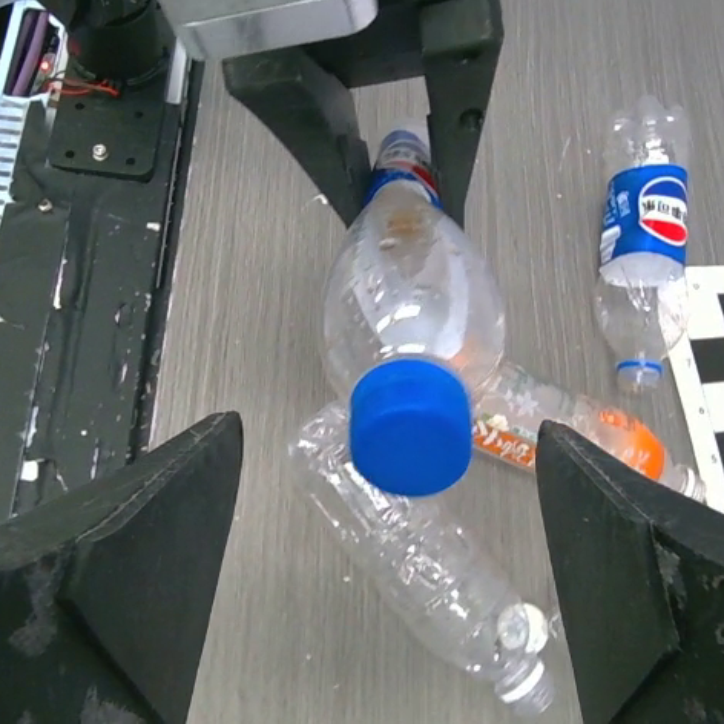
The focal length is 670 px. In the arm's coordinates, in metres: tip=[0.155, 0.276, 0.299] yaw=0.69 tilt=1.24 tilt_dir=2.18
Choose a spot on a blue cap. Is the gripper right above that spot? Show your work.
Blue cap: pixel (410, 402)
Spot straight below the gripper: (378, 439)
Offset right in the image ≈ 0.006 m
Offset up in the image ≈ 0.008 m
Image right, in the arm's axes = (cos(yaw), sin(yaw)) = (cos(0.69), sin(0.69)) = (0.771, 0.637)
Image up, in the arm's axes = (-sin(yaw), cos(yaw)) = (-0.637, 0.771)
Move = offset right * image right + offset up * image up = 0.006 * (0.771, 0.637) + 0.008 * (-0.637, 0.771) = (0.000, 0.010) m
Target = tip + move = (0.155, 0.276) + (0.000, 0.010) = (0.155, 0.286) m
Length of the move = sqrt(0.000^2 + 0.010^2) = 0.010 m
Lined up (within 0.02 m)? 0.010 < 0.02, so yes
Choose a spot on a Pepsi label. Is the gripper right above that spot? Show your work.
Pepsi label: pixel (645, 224)
Spot straight below the gripper: (378, 439)
Offset right in the image ≈ 0.231 m
Offset up in the image ≈ 0.217 m
Image right, in the arm's axes = (cos(yaw), sin(yaw)) = (cos(0.69), sin(0.69)) = (0.771, 0.637)
Image up, in the arm's axes = (-sin(yaw), cos(yaw)) = (-0.637, 0.771)
Move = offset right * image right + offset up * image up = 0.231 * (0.771, 0.637) + 0.217 * (-0.637, 0.771) = (0.040, 0.314) m
Target = tip + move = (0.155, 0.276) + (0.040, 0.314) = (0.195, 0.590) m
Length of the move = sqrt(0.040^2 + 0.314^2) = 0.317 m
Lined up (within 0.02 m)? 0.317 >= 0.02, so no
